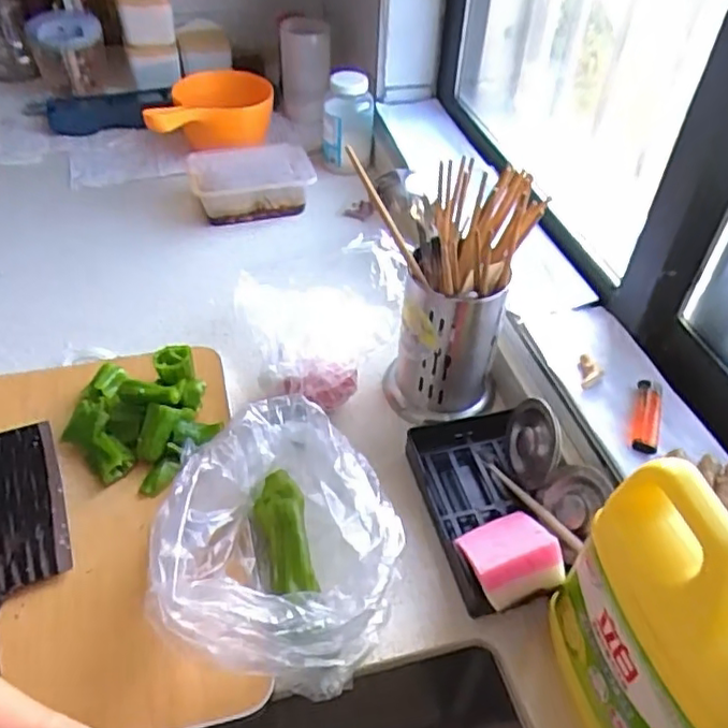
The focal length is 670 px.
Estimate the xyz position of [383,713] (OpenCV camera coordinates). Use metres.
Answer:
(0.019, 0.327, 0.623)

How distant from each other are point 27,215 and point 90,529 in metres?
0.646

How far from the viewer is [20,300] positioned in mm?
1022

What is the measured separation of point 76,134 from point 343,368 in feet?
2.468

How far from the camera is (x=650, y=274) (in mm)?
656

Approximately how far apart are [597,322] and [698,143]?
0.663ft

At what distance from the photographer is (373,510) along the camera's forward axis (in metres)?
0.505

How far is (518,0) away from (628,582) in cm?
100.3

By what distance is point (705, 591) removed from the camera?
1.207ft

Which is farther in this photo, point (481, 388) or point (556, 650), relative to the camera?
point (481, 388)

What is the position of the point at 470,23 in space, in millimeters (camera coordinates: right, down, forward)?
(165, -526, 1027)

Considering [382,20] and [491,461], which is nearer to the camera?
[491,461]

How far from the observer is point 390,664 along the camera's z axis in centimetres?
53.6

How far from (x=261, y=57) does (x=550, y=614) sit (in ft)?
3.917

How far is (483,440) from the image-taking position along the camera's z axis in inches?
26.59

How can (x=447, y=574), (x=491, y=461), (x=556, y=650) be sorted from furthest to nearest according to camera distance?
(x=491, y=461) > (x=447, y=574) > (x=556, y=650)

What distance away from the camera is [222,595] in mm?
432

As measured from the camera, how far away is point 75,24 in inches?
41.63

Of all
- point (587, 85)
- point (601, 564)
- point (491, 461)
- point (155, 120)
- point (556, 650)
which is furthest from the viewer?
point (587, 85)

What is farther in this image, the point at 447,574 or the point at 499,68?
the point at 499,68

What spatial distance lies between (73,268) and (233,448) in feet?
2.049

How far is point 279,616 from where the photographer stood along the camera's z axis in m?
0.436

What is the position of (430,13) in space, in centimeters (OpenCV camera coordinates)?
(11.2, -59.3, 112.8)
